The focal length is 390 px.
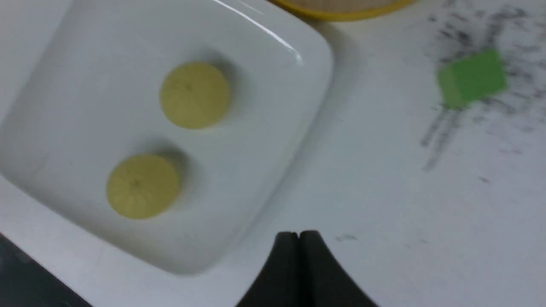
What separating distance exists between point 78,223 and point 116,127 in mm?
94

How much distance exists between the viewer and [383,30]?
33.4cm

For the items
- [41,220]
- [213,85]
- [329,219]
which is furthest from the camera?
[41,220]

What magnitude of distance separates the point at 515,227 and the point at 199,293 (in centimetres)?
27.3

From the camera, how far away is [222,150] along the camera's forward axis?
342 millimetres

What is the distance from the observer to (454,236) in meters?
0.325

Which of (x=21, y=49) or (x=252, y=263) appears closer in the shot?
(x=252, y=263)

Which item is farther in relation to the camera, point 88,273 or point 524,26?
point 88,273

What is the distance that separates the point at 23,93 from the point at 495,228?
438 millimetres

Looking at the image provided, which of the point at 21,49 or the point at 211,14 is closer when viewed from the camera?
the point at 211,14

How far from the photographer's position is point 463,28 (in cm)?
32.7

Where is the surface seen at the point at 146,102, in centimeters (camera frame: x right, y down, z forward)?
(-12.2, -5.3, 35.0)

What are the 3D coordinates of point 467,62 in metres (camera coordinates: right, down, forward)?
(0.140, -0.074, 0.292)

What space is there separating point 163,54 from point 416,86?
8.83 inches

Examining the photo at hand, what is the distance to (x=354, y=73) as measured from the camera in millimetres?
336

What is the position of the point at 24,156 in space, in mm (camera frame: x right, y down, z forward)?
(-238, -4, 360)

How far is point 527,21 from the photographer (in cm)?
32.2

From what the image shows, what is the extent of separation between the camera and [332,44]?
33.8 cm

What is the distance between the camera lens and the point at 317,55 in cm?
31.7

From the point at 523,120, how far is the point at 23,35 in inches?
17.90

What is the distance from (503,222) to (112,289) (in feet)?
1.120

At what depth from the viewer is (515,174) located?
0.322 metres

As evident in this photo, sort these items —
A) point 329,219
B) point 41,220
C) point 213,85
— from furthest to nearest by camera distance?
point 41,220 → point 329,219 → point 213,85
